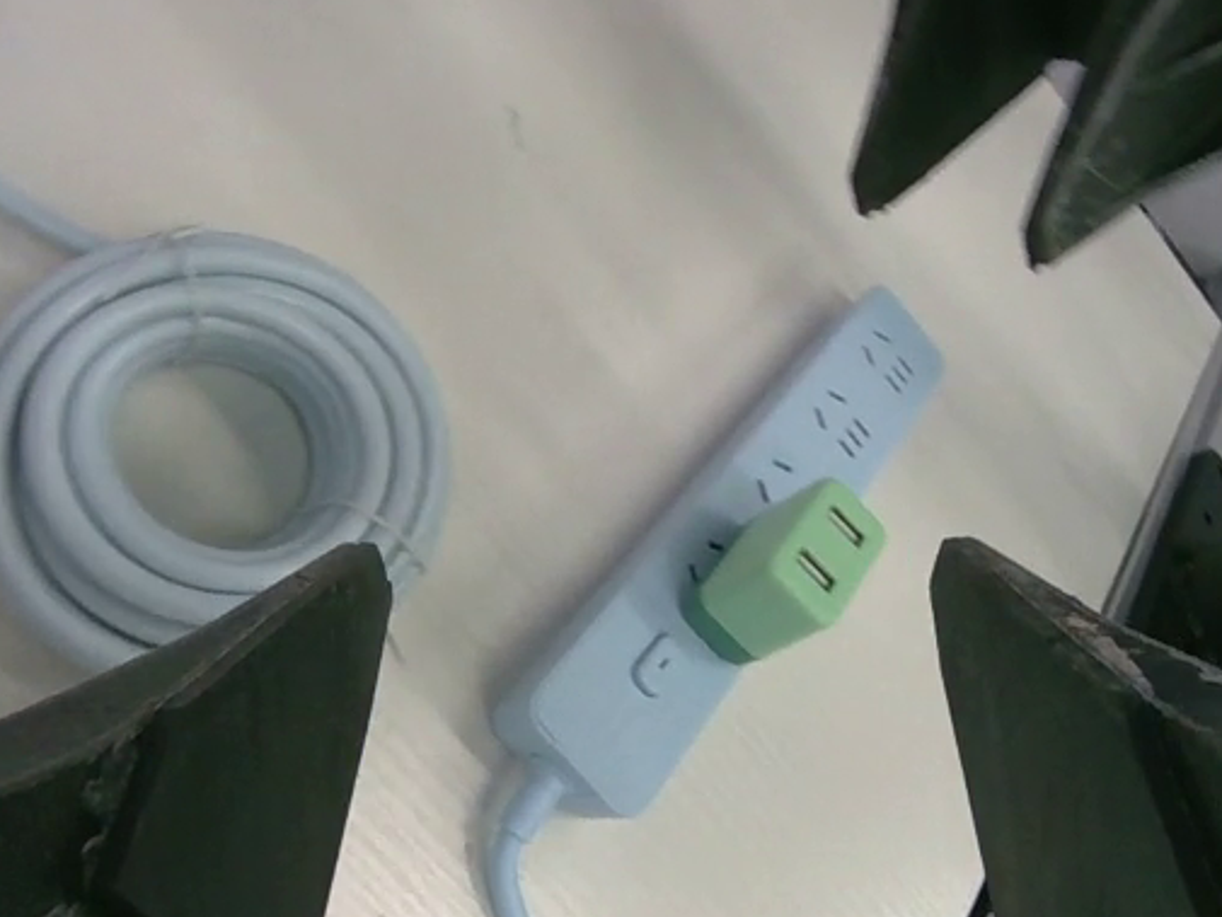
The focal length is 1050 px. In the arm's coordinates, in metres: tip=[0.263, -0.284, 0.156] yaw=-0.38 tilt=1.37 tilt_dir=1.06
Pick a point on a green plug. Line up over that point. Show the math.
Green plug: at (773, 596)
Going straight down, the gripper lands at: (345, 724)
Error right in the picture ≈ 0.086 m
Error up in the picture ≈ 0.030 m
Picture right, in the arm's axes = (cos(yaw), sin(yaw)) = (cos(-0.38), sin(-0.38)) = (0.929, -0.371)
Picture up, in the arm's axes = (-sin(yaw), cos(yaw)) = (0.371, 0.929)
Move = error right × picture right + error up × picture up = 0.086 × (0.929, -0.371) + 0.030 × (0.371, 0.929) = (0.091, -0.004) m
New position = tip + move = (0.263, -0.284) + (0.091, -0.004) = (0.354, -0.288) m
Distance to move = √(0.091² + (-0.004)²) = 0.091 m
Lined up before the move (within 0.02 m)? 0.091 ≥ 0.02, so no
